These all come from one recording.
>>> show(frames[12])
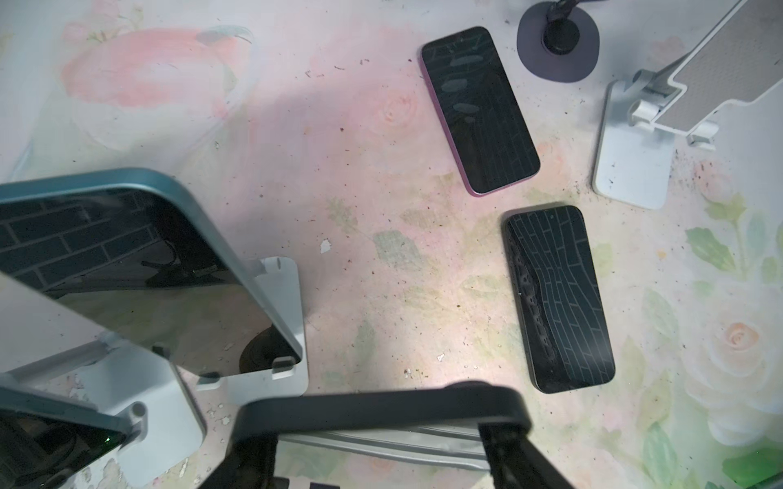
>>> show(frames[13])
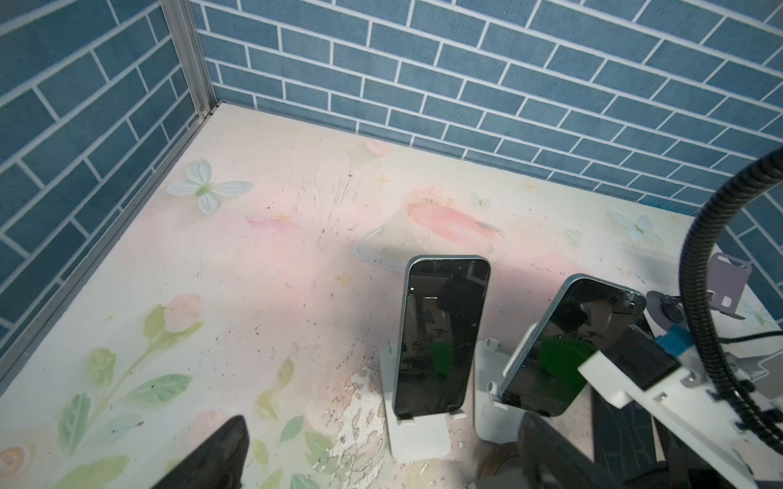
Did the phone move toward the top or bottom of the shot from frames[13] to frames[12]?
Top
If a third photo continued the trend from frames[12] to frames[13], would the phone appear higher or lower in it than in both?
Lower
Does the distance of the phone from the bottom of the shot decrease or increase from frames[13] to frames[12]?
Increase
